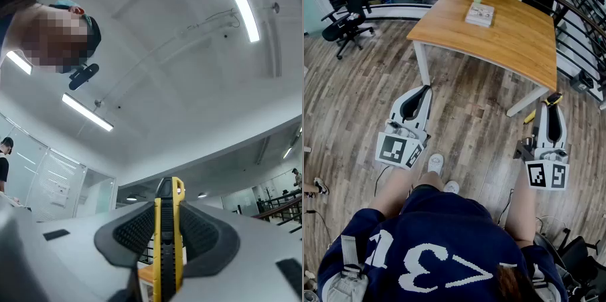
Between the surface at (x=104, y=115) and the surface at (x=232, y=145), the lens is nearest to the surface at (x=232, y=145).
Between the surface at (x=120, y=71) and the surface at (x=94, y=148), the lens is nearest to the surface at (x=120, y=71).
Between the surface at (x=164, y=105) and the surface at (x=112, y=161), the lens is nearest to the surface at (x=164, y=105).
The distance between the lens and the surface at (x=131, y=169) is 3.28 m.
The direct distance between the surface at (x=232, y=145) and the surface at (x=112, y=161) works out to 3.49 m.
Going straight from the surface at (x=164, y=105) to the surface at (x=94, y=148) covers 2.62 m.
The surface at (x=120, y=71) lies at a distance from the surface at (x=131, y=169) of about 2.76 m.
